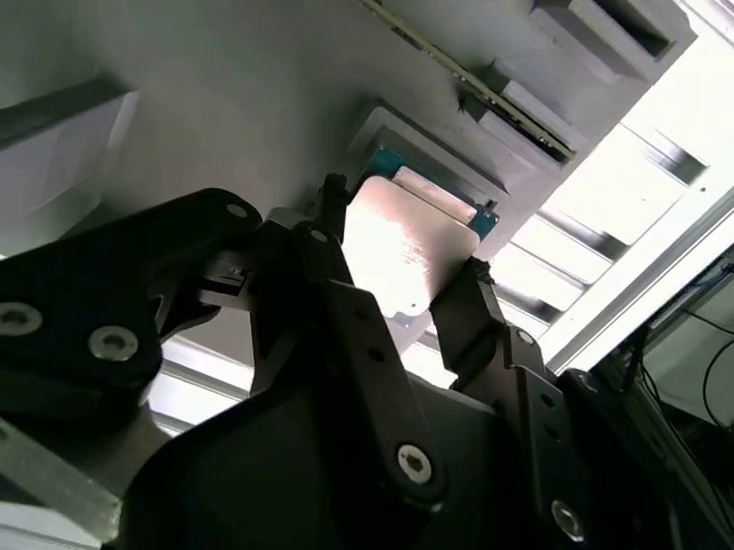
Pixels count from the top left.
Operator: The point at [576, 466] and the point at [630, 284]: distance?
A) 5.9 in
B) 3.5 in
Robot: A)
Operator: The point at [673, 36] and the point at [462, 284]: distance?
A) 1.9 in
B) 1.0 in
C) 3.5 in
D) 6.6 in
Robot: C)
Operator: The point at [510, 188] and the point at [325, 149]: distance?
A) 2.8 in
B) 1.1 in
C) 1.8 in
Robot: A)
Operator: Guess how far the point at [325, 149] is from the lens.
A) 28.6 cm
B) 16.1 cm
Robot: B)
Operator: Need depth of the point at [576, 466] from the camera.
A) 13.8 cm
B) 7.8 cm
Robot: B)
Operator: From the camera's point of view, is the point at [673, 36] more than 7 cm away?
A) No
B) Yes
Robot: B)
